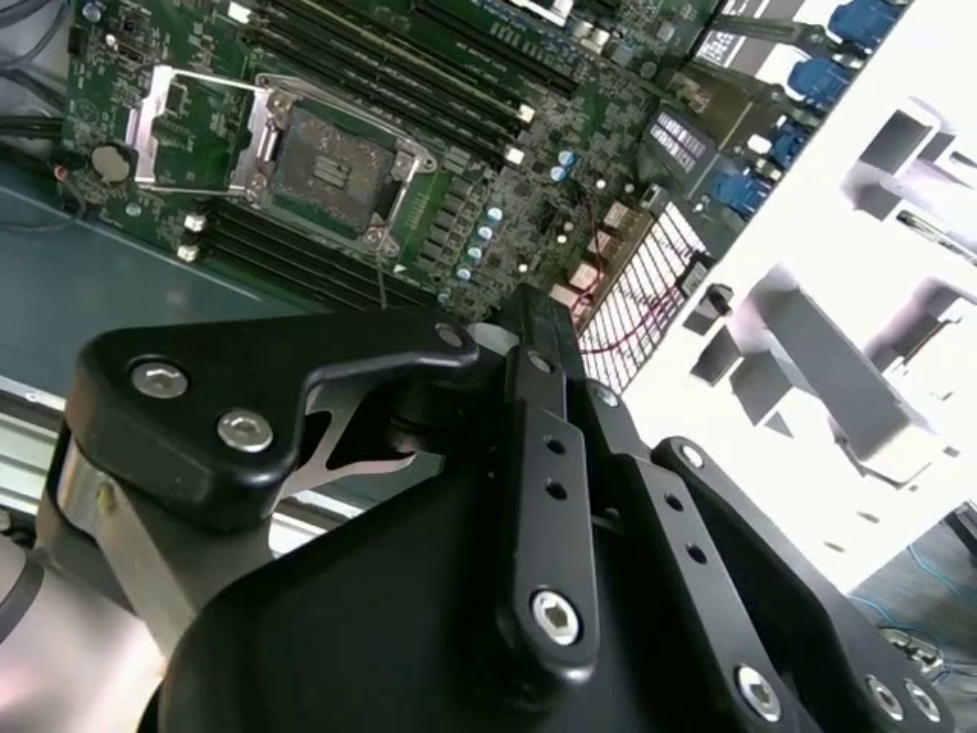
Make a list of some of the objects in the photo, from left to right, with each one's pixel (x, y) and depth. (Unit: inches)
green computer motherboard: [466, 153], 12.9 in
blue connector: [744, 191], 8.5 in
blue connector: [789, 138], 8.3 in
blue connector: [822, 81], 7.7 in

